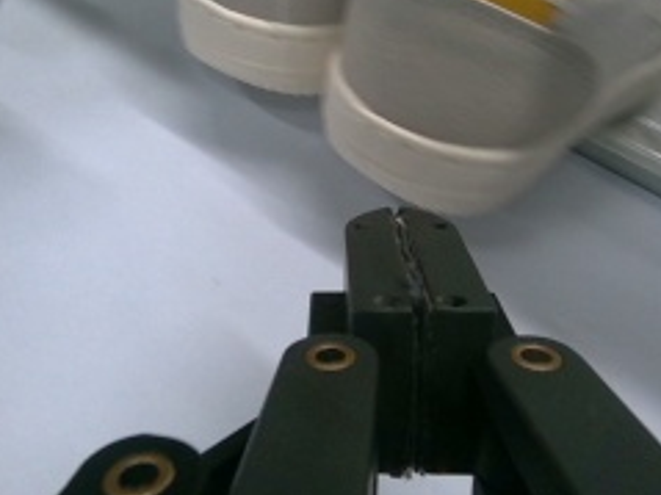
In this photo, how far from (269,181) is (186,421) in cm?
7.4

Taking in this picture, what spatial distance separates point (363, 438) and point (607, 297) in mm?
126

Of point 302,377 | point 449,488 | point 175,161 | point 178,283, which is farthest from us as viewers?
point 175,161

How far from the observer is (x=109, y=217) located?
0.569 ft

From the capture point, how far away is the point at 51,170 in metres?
0.183

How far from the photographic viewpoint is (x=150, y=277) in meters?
0.163

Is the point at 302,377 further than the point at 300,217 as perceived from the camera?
No

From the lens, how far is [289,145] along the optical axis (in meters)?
0.190

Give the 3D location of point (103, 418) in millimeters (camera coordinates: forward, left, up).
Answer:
(142, 52, -40)

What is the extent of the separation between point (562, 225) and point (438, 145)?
56 millimetres

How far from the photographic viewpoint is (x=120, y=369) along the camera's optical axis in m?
0.149

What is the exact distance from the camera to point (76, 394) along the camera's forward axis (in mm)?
145

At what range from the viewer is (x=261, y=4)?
0.164m

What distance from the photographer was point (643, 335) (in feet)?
0.505

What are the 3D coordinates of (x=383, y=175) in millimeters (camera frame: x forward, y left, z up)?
(149, -13, 18)

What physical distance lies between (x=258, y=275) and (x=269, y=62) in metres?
0.061

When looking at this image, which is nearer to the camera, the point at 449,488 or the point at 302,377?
the point at 302,377

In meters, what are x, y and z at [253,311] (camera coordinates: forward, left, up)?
(0.158, 0.020, -0.016)

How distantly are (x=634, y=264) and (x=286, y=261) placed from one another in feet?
0.318

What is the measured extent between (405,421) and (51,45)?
20.1 cm

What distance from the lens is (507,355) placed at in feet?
0.227

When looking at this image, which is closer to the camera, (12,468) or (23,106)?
(12,468)

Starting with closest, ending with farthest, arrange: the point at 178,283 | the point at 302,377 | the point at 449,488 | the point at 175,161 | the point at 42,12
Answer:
the point at 302,377, the point at 449,488, the point at 178,283, the point at 175,161, the point at 42,12
